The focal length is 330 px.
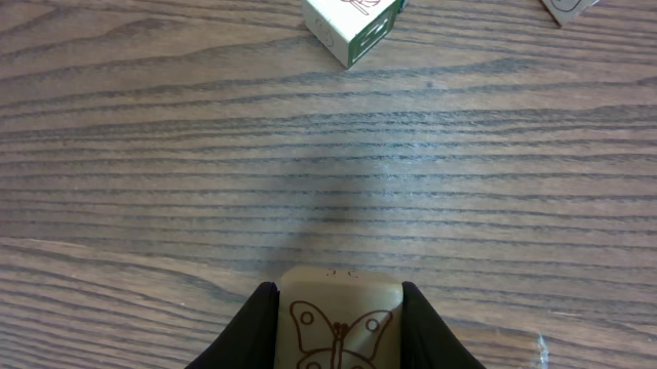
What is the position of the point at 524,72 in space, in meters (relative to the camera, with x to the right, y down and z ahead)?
(0.094, -0.055, 0.160)

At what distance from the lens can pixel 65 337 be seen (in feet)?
0.534

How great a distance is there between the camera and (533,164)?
6.20 inches

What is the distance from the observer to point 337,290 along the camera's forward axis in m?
0.081

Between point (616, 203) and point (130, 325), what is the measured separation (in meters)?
0.239

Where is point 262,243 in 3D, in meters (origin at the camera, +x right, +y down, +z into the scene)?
(-0.032, 0.028, 0.161)

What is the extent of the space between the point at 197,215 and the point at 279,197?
0.041 m

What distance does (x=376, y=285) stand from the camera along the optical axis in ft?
0.268

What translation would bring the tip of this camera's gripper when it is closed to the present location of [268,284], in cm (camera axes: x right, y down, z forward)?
(-1.6, -0.7, -0.4)

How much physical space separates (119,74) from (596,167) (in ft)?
0.781

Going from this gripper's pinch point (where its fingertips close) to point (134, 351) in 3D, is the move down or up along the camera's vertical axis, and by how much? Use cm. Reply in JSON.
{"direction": "down", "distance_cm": 4.7}

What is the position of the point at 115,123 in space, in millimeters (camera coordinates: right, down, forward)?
(-107, -31, 166)

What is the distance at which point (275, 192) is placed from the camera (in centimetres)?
16.2

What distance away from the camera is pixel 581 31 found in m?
0.160

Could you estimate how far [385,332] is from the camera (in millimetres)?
80

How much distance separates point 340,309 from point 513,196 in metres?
0.117

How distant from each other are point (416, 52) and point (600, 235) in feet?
0.402

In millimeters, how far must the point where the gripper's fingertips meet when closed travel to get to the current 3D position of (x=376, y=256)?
67

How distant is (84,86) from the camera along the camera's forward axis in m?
0.168

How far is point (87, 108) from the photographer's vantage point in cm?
16.7

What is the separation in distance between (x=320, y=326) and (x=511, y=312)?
0.387 feet

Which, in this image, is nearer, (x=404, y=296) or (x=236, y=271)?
(x=404, y=296)

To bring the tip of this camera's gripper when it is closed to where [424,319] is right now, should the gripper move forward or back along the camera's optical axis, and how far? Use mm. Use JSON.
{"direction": "back", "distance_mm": 24}
